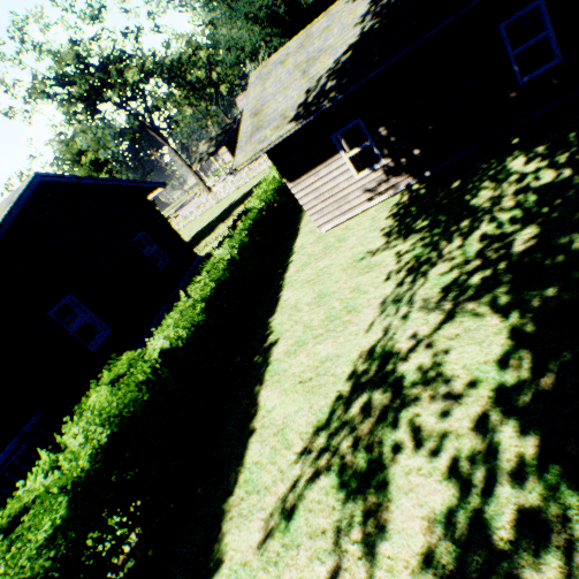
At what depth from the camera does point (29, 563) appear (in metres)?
4.68

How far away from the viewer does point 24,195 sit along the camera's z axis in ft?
34.9

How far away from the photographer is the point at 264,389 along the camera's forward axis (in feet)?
25.8

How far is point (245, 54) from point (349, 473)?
2155 inches

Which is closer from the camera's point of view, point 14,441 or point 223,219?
point 14,441

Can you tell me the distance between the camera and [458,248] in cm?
735

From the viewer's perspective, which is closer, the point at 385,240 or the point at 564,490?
the point at 564,490

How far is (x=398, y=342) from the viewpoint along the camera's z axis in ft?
20.8

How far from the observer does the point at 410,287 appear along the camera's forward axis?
7369 millimetres

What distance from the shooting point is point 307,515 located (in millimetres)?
4967

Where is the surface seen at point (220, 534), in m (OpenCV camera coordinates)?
(-1.00, 3.61, 5.67)

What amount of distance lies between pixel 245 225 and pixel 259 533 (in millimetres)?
10270

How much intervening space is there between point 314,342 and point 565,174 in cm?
616

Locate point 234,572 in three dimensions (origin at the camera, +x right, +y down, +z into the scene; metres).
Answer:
(-0.70, 3.71, 5.04)

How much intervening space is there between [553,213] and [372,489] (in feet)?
18.6

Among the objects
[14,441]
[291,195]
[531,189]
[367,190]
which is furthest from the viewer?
[291,195]

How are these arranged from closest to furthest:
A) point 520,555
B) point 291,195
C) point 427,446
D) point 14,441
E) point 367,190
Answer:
point 520,555
point 427,446
point 14,441
point 367,190
point 291,195

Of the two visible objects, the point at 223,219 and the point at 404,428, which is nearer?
the point at 404,428

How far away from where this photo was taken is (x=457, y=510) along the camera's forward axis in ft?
12.7

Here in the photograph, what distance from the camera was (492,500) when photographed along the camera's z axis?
12.2 ft

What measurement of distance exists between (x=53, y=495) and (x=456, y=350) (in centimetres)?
597

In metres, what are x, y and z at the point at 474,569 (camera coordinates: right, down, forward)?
(1.73, 2.59, 3.41)

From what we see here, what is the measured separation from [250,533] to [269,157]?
10.1 meters
